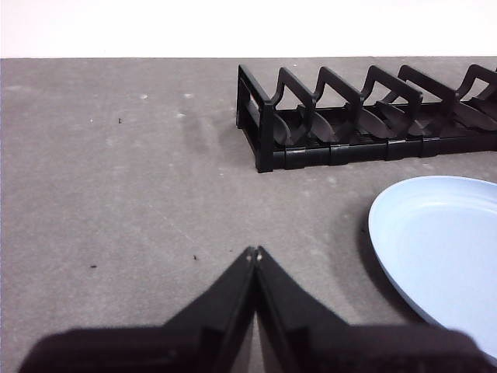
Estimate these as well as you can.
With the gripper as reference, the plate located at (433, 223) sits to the right.
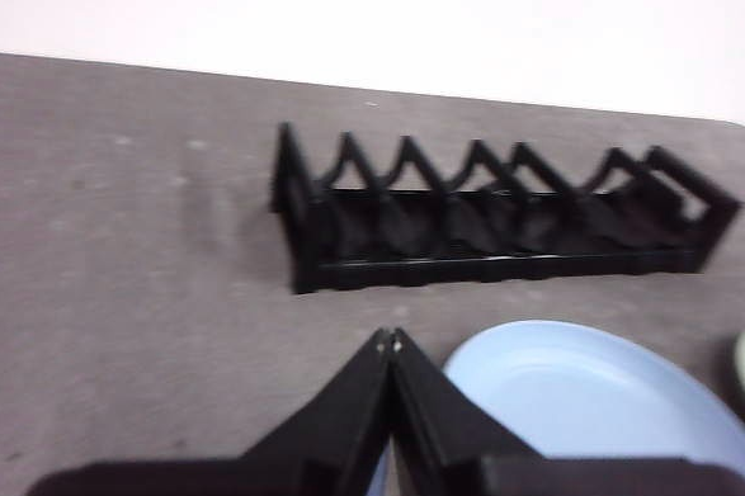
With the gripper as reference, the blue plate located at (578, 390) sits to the right.
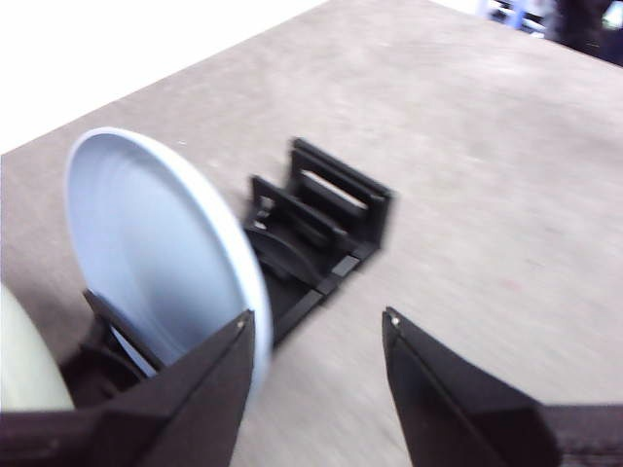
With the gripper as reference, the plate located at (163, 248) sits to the left.
